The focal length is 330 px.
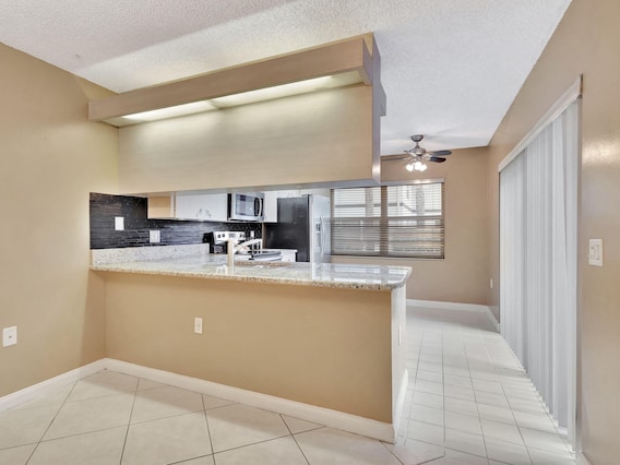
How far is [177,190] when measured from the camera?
2692mm

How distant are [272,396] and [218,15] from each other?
2.40 metres

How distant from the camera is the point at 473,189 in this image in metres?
5.12

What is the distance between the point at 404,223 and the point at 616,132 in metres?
4.21

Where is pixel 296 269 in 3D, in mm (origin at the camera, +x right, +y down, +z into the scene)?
(-109, 284, 2595)

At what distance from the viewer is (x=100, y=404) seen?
226 centimetres

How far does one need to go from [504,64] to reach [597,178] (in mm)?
1455

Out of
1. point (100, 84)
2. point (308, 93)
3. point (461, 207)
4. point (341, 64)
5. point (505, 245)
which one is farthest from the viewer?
point (461, 207)

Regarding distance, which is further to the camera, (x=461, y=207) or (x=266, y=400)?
(x=461, y=207)

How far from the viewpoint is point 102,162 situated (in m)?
2.83

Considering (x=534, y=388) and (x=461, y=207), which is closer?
(x=534, y=388)

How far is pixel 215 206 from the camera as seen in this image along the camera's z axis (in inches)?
152

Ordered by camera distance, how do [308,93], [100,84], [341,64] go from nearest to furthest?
[341,64]
[308,93]
[100,84]

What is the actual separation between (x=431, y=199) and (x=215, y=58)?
4.09m

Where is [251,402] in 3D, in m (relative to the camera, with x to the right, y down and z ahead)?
(-0.40, 1.17, 2.29)

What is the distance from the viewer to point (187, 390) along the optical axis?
2.50 metres

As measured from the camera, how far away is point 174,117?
8.81 ft

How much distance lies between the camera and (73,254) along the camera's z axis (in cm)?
262

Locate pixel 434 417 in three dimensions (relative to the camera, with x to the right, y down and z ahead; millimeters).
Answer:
(806, 1198, 2208)

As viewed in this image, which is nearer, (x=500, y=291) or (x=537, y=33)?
(x=537, y=33)

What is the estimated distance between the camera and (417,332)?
4055 millimetres

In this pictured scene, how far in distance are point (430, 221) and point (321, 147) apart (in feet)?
12.3

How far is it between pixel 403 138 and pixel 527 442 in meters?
3.51
